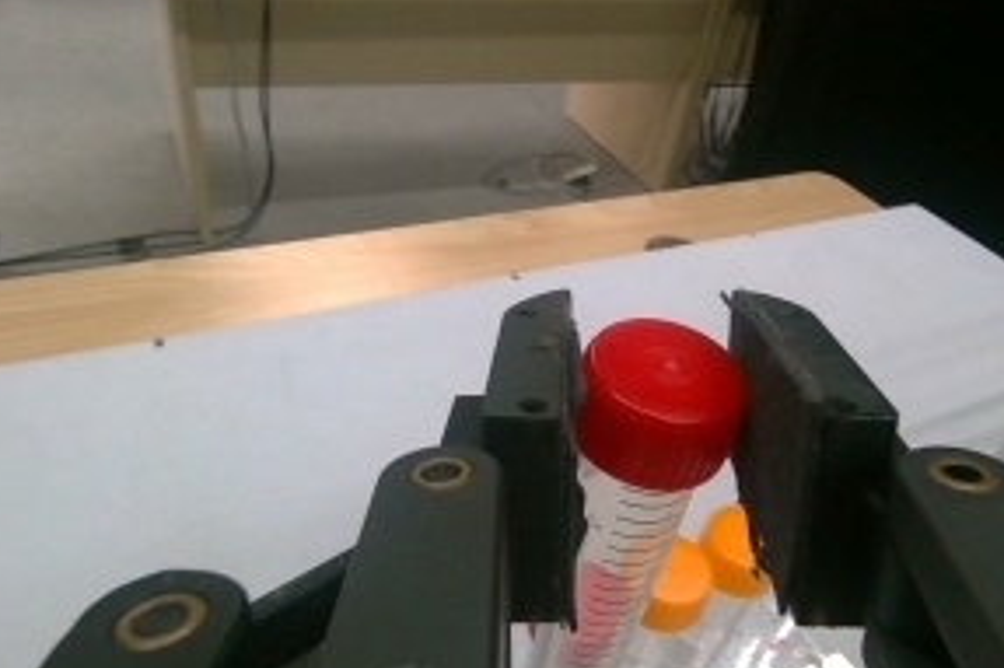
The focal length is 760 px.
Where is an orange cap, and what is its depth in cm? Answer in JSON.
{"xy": [683, 582], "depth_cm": 17.4}
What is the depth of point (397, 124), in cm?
226.0
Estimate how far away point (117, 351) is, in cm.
36.7
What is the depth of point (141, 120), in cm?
200.9
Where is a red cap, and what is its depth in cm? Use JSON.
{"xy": [662, 407], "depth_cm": 9.6}
